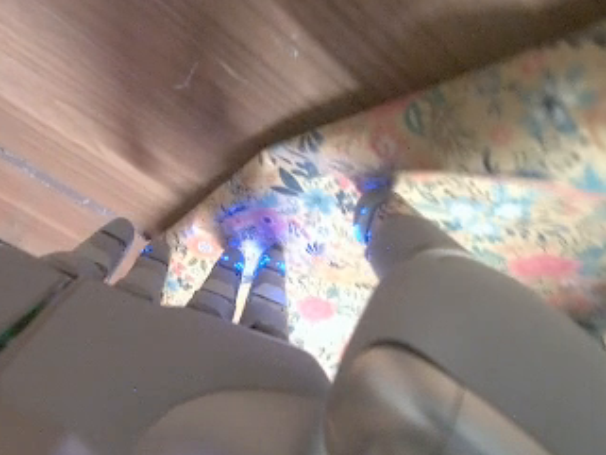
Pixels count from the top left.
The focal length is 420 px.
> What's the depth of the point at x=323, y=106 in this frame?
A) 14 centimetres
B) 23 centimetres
A
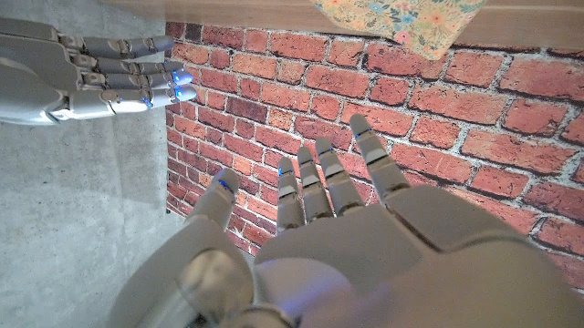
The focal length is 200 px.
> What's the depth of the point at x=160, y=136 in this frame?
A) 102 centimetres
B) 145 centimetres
A
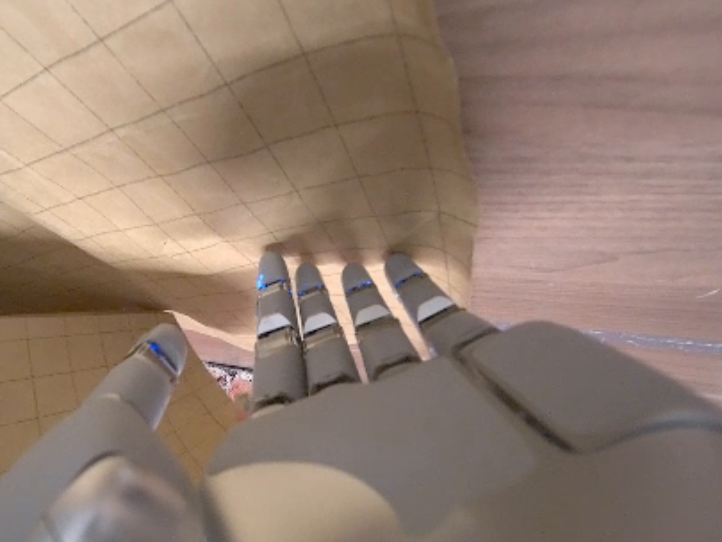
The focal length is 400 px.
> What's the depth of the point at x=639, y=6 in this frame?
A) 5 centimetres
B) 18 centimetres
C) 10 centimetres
C
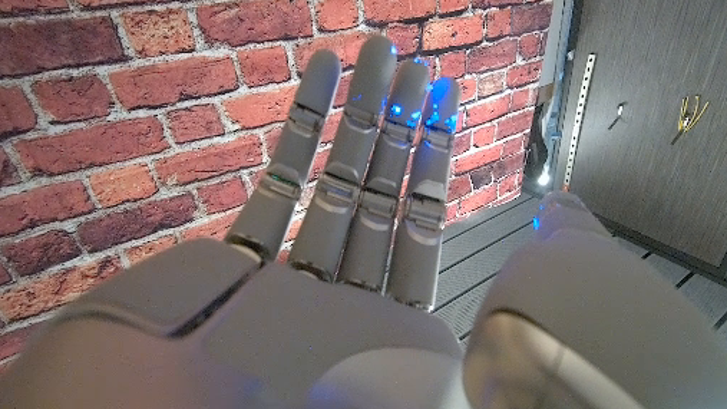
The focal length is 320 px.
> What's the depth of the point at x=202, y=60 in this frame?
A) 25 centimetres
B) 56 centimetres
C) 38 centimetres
B
